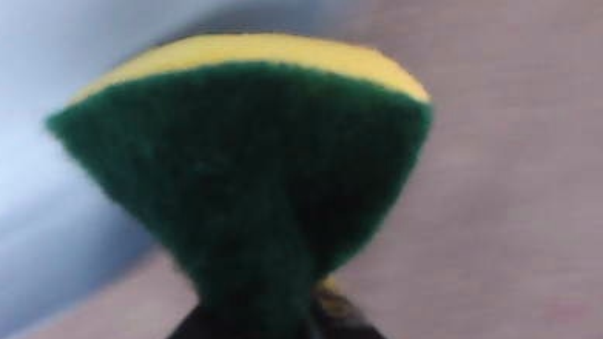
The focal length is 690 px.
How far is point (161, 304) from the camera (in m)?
0.255
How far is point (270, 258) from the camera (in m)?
0.101
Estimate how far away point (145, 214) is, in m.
0.105
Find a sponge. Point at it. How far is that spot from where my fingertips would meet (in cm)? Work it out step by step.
Where the fingertips would meet: at (272, 278), depth ≈ 13.4 cm
Sponge: at (262, 150), depth ≈ 10.1 cm
Ahead = object depth - fingertip depth = 10.1 - 13.4 = -3.3 cm
Right of the fingertips ≈ -0.1 cm
Down from the fingertips ≈ -2.5 cm
Distance = sqrt(ahead^2 + right^2 + down^2) = sqrt((-3.3)^2 + (-0.1)^2 + (-2.5)^2) = 4.1 cm
